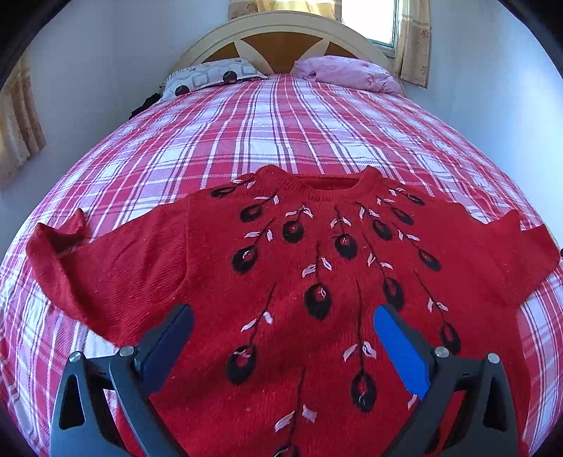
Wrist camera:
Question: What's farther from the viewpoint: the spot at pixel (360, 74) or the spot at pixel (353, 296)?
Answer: the spot at pixel (360, 74)

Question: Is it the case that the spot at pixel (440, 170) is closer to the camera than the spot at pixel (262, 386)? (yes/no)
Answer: no

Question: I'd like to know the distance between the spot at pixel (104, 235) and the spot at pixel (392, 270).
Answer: roughly 32.2 cm

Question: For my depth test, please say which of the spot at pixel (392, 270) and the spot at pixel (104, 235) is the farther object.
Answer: the spot at pixel (104, 235)

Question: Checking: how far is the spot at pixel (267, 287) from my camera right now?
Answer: roughly 16.2 cm

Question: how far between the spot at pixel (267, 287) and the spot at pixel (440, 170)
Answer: roughly 38.2 cm

